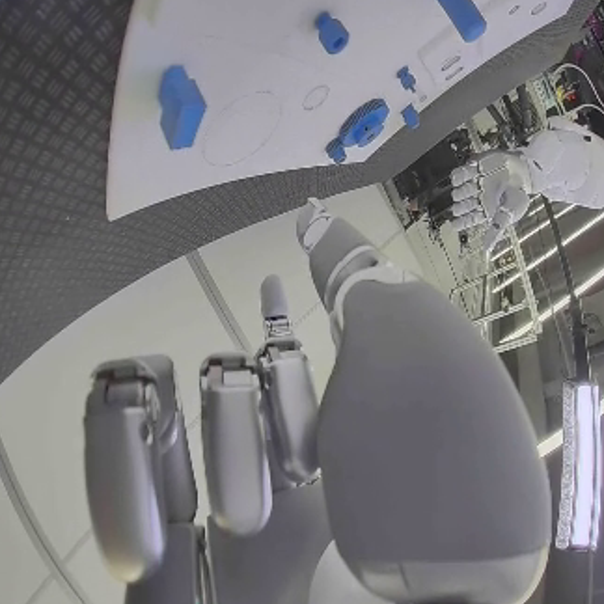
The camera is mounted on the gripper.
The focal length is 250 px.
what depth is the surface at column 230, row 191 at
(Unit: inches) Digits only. 9.8
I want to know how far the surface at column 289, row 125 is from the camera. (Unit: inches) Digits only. 8.0
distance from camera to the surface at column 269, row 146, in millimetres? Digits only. 214
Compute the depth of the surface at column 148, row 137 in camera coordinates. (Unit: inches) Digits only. 4.6
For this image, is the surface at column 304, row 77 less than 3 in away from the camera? no
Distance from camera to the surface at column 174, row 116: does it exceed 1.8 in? yes
